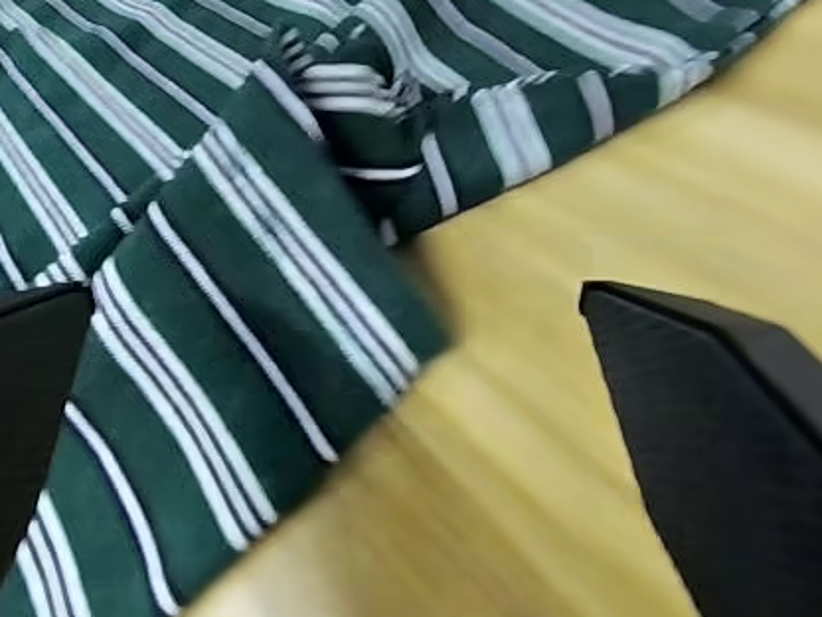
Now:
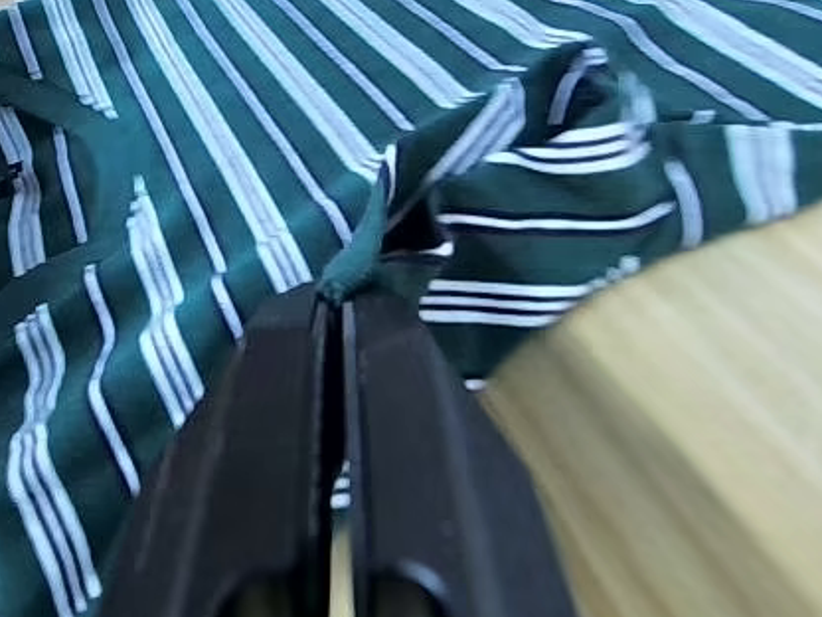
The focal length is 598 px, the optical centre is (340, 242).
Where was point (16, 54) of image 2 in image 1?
out of view
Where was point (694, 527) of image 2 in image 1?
[521, 386]
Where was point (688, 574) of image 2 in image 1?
[524, 430]
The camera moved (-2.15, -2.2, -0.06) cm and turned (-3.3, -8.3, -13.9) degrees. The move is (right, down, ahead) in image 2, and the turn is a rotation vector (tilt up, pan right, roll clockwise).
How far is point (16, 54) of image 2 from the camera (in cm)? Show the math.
Match in image 1: out of view, so can't triangulate
Depth ≈ 25.0 cm
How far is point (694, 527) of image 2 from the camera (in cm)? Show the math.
Match in image 1: (521, 386)
Lens distortion: small
Corrected for the turn = (521, 386) rotated by (3.3, 8.3, 13.9) degrees = (578, 408)
Parallax in y = 408 - 527 = -119 px
Pixels from centre = 408 - 242 = 166 px
Depth = (focal length * move down - pixels from centre * move ahead) / parallax = (598 * (-2.2) - 166 * (-0.06)) / (-119) = (-1315.6 - (-9.96)) / (-119) = -1305.64 / (-119) = 11.0 cm
